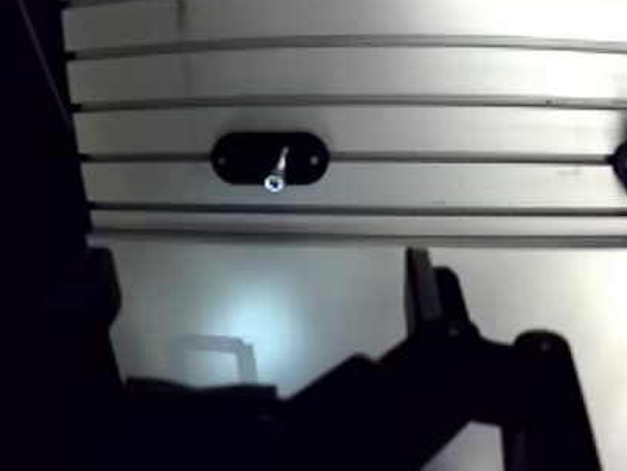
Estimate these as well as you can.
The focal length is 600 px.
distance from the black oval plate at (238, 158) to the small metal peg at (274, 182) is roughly 2 in
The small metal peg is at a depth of 19 in.
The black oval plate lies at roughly 20 in from the camera.
